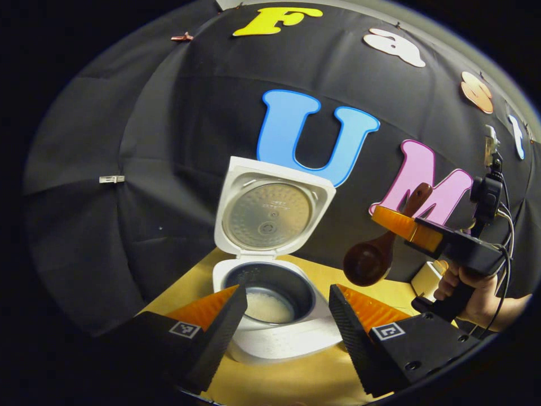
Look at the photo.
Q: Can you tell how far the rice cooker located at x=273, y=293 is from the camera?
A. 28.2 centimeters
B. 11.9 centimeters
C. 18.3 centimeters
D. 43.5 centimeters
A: D
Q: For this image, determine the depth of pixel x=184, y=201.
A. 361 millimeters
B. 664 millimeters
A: B
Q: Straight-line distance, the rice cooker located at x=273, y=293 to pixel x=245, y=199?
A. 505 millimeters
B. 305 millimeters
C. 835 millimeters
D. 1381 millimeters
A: B
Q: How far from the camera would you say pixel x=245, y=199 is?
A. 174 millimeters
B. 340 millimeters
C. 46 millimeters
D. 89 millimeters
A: B
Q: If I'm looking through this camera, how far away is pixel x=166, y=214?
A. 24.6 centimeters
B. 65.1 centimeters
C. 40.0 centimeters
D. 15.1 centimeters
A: B
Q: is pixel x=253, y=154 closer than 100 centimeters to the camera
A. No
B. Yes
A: B
